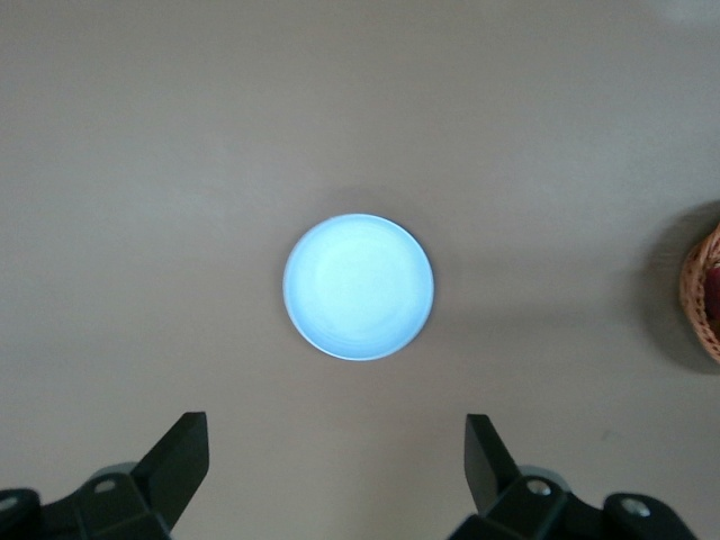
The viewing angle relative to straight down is 6°.
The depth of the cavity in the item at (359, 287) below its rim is 0.015 m.
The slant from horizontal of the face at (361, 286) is 1°.
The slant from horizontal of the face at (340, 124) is 0°.
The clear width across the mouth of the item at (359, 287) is 0.188 m.
